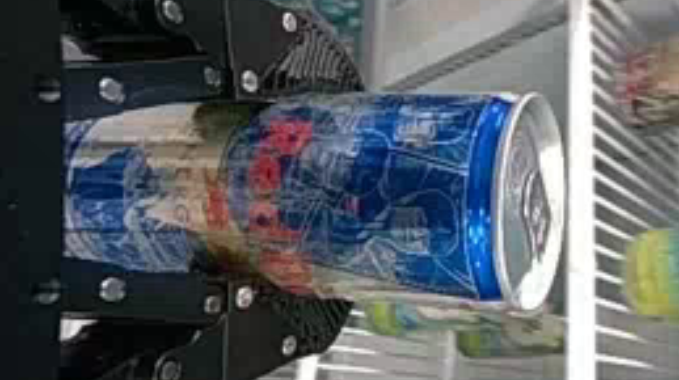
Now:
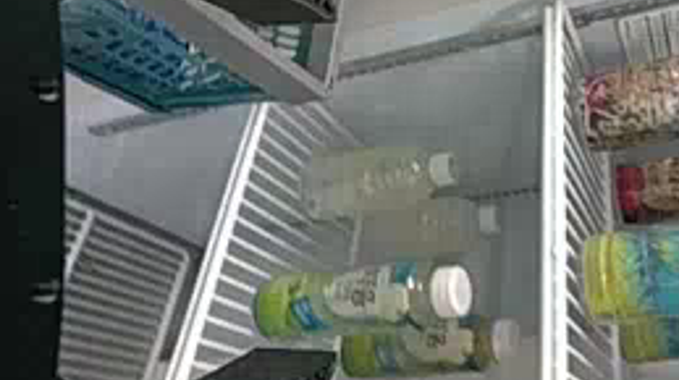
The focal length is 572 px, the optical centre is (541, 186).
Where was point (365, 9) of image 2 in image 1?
[412, 24]
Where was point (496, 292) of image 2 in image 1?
hidden
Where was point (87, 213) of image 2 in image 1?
hidden
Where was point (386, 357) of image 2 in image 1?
[493, 341]
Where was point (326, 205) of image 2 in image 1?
hidden
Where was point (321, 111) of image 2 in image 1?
hidden
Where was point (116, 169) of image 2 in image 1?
hidden
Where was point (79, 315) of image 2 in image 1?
hidden
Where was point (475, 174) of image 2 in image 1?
hidden
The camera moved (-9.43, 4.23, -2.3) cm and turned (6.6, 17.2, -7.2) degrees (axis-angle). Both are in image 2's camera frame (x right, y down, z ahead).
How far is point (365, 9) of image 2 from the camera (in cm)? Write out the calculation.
Same point in image 1: (412, 24)
Lens distortion: small
Corrected for the turn = (412, 24) rotated by (-6.6, -17.2, 7.2) degrees = (240, 52)
Parallax in x = 240 - 365 = -125 px
Pixels from centre = 240 - 541 = -301 px
Depth = (focal length * move right - pixels from centre * move ahead) / parallax = (572 * (-9.43) - (-301) * (-2.3)) / (-125) = (-5393.96 - 692.3) / (-125) = -6086.26 / (-125) = 48.7 cm
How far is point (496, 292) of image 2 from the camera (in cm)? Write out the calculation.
Same point in image 1: hidden, so can't triangulate
Depth by eye ~ 72.2 cm
